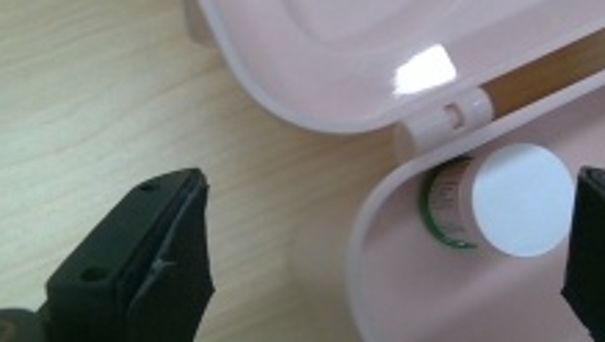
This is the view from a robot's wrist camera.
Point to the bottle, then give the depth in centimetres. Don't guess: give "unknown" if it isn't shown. (498, 202), 20.2 cm
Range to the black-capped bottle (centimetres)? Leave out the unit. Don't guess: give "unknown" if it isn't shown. unknown
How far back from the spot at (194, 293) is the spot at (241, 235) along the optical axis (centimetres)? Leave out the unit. 15.4
